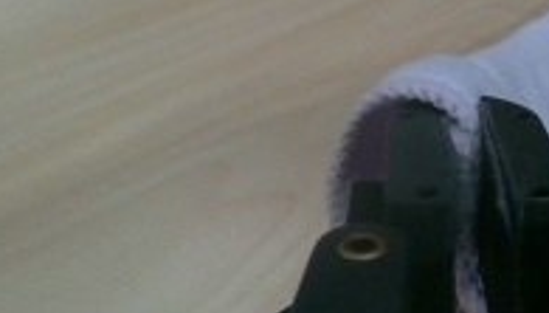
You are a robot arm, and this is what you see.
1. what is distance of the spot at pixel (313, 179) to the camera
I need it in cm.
Around 20.5 cm.
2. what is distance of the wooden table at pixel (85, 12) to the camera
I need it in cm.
Around 22.0 cm.
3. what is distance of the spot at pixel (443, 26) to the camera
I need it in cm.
Around 26.6 cm.
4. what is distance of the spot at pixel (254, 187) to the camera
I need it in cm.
Around 19.9 cm.
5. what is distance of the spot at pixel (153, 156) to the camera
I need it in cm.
Around 19.6 cm.
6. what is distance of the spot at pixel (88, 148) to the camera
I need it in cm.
Around 19.3 cm.
